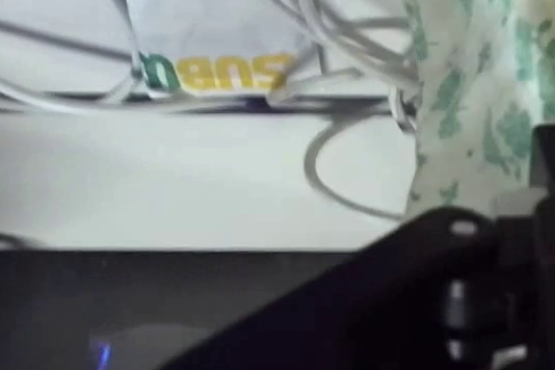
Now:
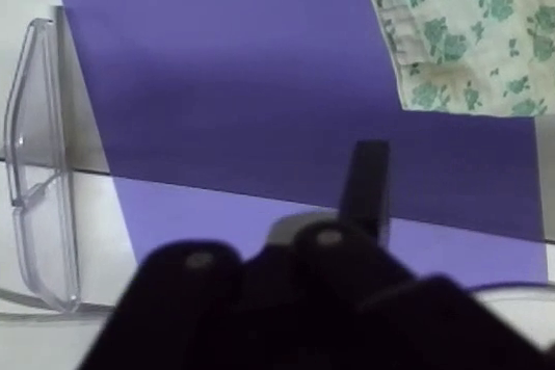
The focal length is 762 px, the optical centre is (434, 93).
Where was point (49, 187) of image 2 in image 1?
out of view
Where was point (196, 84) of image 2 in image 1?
out of view
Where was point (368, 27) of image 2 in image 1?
out of view
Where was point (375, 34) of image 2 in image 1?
out of view
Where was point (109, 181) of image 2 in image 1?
out of view
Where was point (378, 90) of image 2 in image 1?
out of view
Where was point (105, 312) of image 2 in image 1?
out of view
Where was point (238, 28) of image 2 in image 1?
out of view
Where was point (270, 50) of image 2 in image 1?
out of view
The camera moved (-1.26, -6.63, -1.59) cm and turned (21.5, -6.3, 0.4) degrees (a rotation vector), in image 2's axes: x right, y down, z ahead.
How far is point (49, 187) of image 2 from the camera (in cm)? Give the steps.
Same point in image 1: out of view, so can't triangulate
Depth by eye ≈ 45.0 cm
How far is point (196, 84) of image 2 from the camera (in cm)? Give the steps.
Same point in image 1: out of view, so can't triangulate
Depth by eye ≈ 44.3 cm
